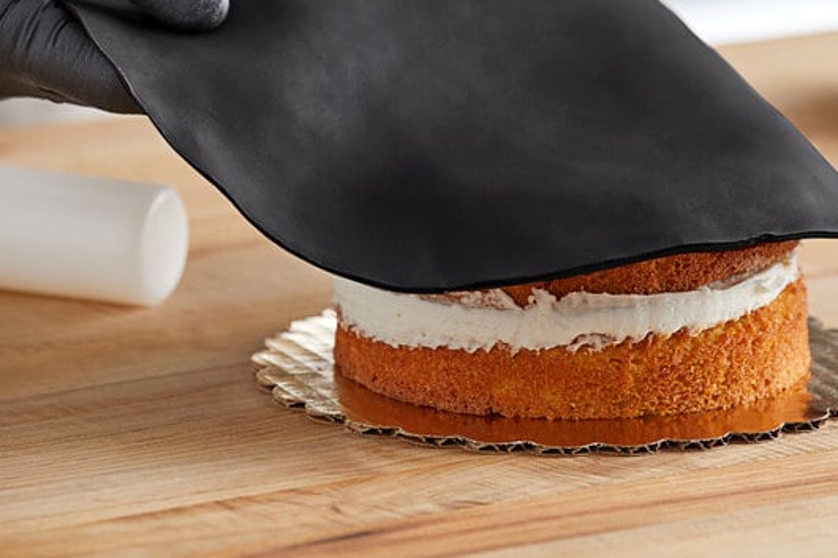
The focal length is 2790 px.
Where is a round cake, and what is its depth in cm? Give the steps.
Position in the image: (590, 337)
Endpoints: (339, 356), (804, 328)
Size in pixels = sqrt((804 - 339)^2 + (356 - 328)^2) = 466 px
Real size ≈ 14.7 cm
Distance from the camera = focal length * real size / size in pixels = 2790 * 14.7 / 466 = 88.0 cm
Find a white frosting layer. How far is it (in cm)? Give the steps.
Position in the image: (549, 315)
Endpoints: (343, 321), (796, 277)
Size in pixels = sqrt((796 - 343)^2 + (321 - 277)^2) = 455 px
Real size ≈ 14.3 cm
Distance from the camera = focal length * real size / size in pixels = 2790 * 14.3 / 455 = 87.7 cm
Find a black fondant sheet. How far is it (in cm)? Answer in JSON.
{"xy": [452, 82], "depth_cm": 87.7}
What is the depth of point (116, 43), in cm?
85.5
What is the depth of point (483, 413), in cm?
89.0
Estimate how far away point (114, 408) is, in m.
0.91
